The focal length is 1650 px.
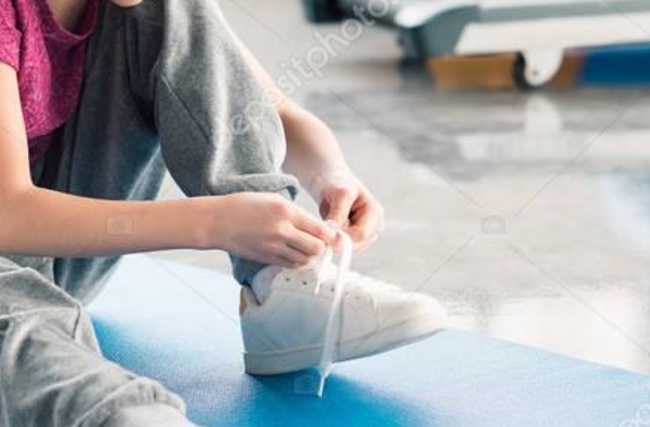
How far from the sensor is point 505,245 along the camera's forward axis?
2349 millimetres

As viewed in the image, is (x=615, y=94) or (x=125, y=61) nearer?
(x=125, y=61)

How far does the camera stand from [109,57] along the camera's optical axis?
164 cm

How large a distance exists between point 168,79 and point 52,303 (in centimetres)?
26

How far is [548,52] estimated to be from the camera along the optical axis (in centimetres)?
377

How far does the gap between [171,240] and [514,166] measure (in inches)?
60.0

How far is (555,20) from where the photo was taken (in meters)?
3.71

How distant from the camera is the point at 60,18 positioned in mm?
1603

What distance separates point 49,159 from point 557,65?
228cm

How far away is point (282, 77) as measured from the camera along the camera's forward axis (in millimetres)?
3964

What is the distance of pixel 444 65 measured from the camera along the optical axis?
424cm

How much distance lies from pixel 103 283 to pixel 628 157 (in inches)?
56.2

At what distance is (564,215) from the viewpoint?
253 cm

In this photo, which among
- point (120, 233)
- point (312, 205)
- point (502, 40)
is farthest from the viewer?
point (502, 40)

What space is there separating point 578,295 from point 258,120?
602 millimetres

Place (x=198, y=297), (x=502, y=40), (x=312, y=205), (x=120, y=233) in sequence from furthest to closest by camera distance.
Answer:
(x=502, y=40) → (x=312, y=205) → (x=198, y=297) → (x=120, y=233)

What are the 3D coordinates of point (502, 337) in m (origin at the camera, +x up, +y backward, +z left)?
(-0.14, -1.88, -0.20)

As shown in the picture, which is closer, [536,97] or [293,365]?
[293,365]

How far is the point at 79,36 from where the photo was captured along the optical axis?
162cm

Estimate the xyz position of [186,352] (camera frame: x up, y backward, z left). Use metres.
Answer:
(-0.15, -1.78, 0.15)

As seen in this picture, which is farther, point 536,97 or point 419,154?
point 536,97

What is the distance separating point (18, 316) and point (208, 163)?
271mm

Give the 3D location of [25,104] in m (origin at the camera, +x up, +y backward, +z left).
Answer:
(0.11, -1.59, 0.29)
